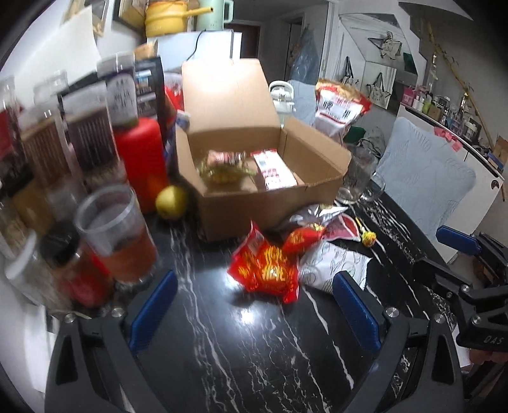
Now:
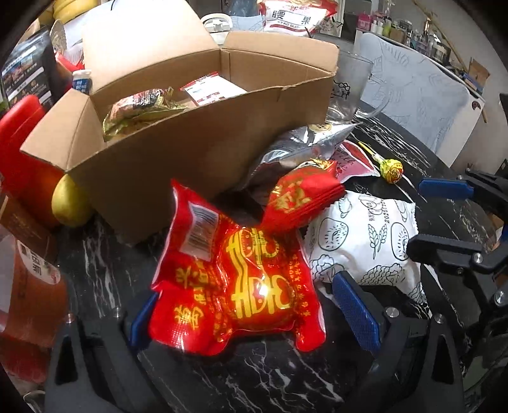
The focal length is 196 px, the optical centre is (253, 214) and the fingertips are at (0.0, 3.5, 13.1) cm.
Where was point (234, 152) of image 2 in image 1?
[278, 211]
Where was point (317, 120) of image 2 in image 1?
[328, 201]
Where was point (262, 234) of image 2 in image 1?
[281, 251]
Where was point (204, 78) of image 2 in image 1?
[267, 151]
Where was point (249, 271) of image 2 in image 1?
[272, 263]
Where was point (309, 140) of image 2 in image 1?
[317, 214]
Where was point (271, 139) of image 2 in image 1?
[298, 208]
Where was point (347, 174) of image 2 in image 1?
[336, 235]
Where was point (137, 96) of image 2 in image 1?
[226, 155]
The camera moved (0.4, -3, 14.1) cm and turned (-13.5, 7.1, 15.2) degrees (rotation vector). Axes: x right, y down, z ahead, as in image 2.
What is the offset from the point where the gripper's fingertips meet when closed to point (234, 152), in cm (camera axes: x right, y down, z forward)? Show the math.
Match in image 1: (278, 211)
Lens distortion: too large to triangulate
Estimated depth ≈ 13.7 cm
Right of the camera ≈ -1.3 cm
Down from the camera ≈ -4.6 cm
Offset = (right, down, depth) − fingertips = (-1.3, -4.6, 13.7) − (0.0, 3.5, 13.1) = (-1.3, -8.1, 0.6) cm
Between the fingers? no
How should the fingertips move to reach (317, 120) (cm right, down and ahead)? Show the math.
Match in image 1: (328, 201)
Lens distortion: too large to triangulate
Estimated depth ≈ 17.9 cm
Right of the camera ≈ 6.8 cm
Down from the camera ≈ -9.8 cm
Offset = (right, down, depth) − fingertips = (6.8, -9.8, 17.9) − (0.0, 3.5, 13.1) = (6.8, -13.3, 4.8) cm
Between the fingers? no
